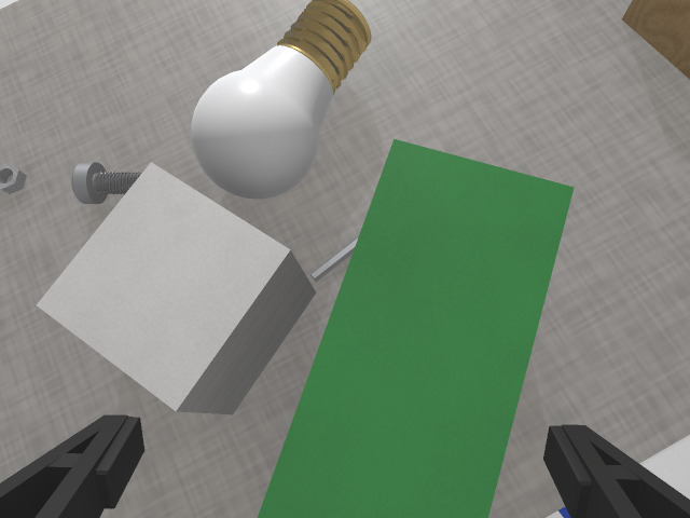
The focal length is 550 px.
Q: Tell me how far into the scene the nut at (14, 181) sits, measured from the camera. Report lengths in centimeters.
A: 20.7 centimeters
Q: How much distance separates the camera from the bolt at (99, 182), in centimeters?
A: 19.7 centimeters
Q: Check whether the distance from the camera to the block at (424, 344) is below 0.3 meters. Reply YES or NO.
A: YES
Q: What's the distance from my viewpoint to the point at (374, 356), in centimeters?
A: 11.5 centimeters
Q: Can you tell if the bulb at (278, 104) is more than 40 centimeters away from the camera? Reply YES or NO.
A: NO
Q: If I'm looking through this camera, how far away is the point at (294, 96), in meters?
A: 0.172 meters
